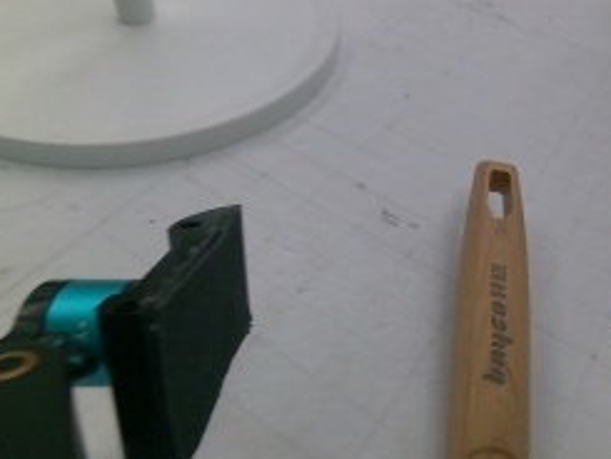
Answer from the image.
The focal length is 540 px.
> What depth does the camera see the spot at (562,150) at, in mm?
approx. 240 millimetres
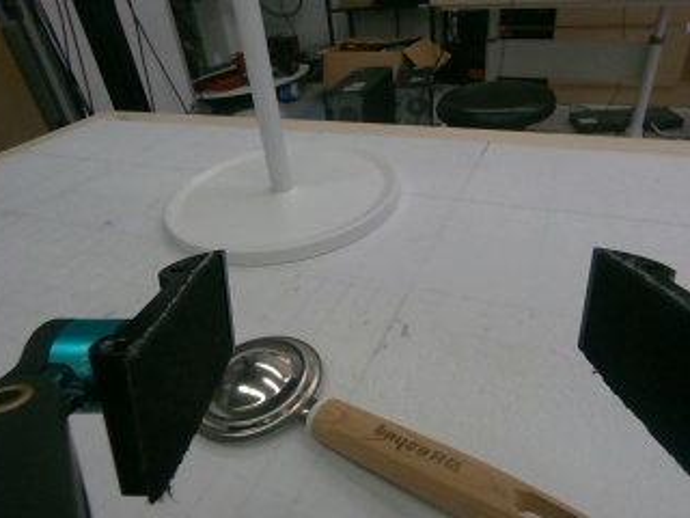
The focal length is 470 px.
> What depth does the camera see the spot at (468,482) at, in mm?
approx. 177 millimetres
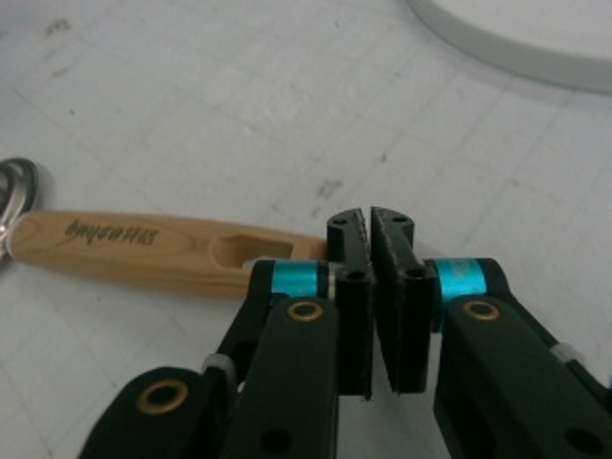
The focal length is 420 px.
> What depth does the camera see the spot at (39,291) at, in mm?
approx. 153 millimetres
